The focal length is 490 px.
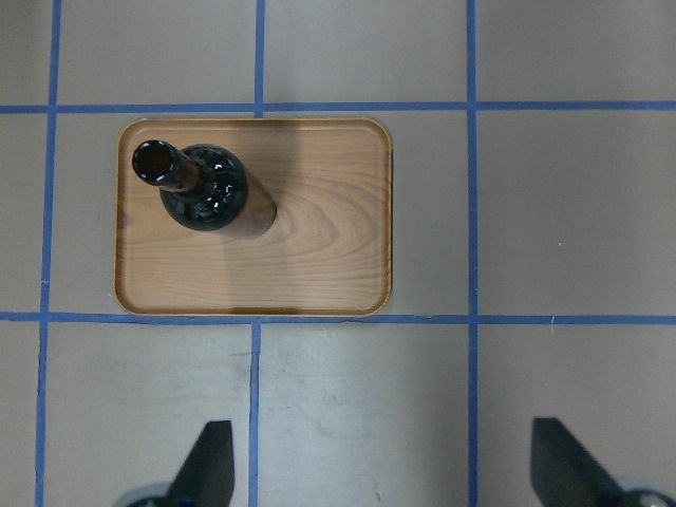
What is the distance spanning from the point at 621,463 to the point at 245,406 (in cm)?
41.7

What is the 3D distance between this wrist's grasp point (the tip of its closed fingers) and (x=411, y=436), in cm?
40.9

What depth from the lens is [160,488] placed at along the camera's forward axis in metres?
0.543

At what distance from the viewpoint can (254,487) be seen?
54.0 cm

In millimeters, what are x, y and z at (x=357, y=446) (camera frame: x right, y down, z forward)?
(16, 214, 539)

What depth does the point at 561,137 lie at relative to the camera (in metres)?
0.547

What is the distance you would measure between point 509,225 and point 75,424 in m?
0.537

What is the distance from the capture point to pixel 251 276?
21.64 inches

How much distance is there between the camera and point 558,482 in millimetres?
128

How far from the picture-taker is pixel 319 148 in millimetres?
554

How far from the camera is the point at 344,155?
55.3 cm

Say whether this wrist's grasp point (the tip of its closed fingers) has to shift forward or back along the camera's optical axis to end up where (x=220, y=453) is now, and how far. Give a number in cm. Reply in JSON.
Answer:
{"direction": "back", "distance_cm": 2.8}

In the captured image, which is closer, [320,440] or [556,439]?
[556,439]

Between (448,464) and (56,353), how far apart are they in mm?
457

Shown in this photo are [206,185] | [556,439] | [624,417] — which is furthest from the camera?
[624,417]

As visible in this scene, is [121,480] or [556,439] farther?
[121,480]

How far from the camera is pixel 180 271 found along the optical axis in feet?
1.812

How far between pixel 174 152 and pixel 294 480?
0.396 meters

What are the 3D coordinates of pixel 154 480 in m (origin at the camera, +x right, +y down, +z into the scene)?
(-0.210, 0.254, 0.544)

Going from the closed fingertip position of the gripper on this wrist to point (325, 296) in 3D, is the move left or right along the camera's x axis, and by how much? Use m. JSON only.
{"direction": "left", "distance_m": 0.031}

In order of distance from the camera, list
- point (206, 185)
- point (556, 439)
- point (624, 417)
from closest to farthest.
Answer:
1. point (556, 439)
2. point (206, 185)
3. point (624, 417)

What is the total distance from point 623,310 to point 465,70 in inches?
12.59

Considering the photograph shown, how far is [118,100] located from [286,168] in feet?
0.696

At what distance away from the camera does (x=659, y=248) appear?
0.538m

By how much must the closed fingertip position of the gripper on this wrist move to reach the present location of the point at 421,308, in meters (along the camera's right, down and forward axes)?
(0.076, 0.004, 0.383)

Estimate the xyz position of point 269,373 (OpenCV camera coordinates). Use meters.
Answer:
(-0.081, 0.135, 0.545)

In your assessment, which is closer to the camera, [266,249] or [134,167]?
[134,167]
